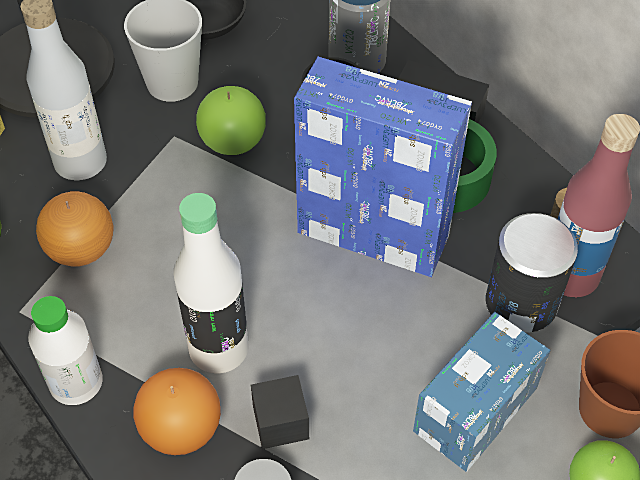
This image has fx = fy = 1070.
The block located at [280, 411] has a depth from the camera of 982 mm.
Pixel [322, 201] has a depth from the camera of 1091 mm.
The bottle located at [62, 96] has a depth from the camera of 1088 mm.
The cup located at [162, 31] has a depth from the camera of 1260 mm.
